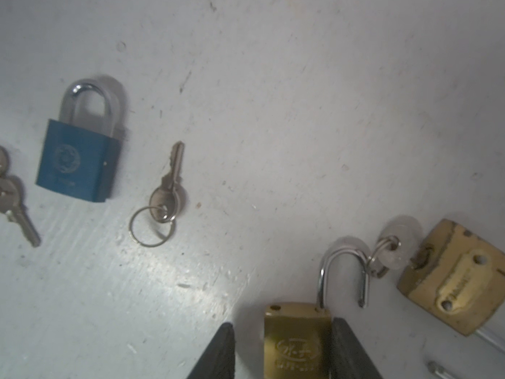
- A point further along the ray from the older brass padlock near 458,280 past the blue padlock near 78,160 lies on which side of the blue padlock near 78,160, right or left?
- Left
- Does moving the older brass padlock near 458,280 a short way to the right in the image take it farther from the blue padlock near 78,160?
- Yes
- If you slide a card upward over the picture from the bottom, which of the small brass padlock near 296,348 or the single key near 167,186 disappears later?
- The single key
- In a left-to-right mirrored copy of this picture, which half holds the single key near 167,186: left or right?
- Right
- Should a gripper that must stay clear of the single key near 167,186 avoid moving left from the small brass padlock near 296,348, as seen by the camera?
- Yes
